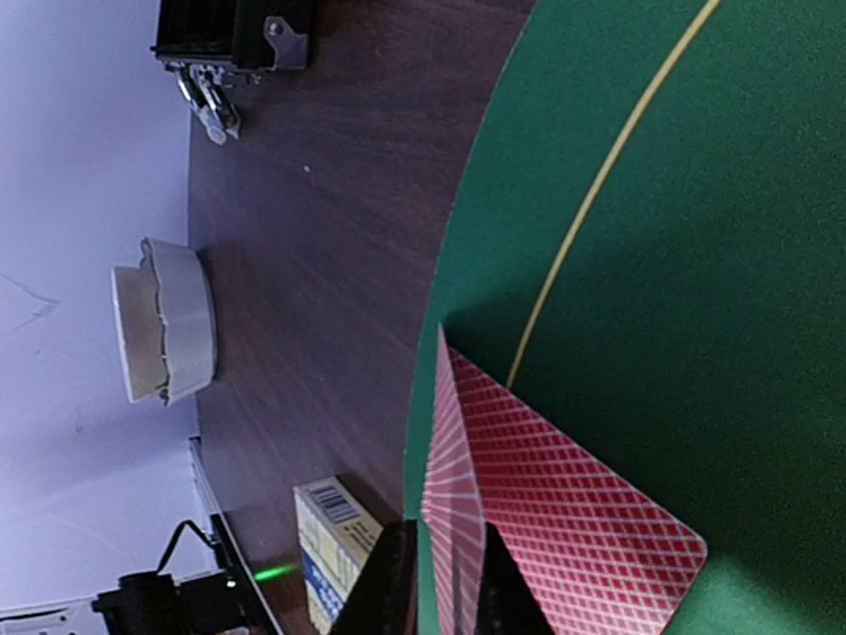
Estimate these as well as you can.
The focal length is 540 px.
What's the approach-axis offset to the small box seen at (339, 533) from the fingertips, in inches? 3 inches along the approach axis.
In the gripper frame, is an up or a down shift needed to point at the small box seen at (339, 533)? It's down in the gripper's frame.
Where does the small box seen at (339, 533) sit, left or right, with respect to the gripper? Should be left.
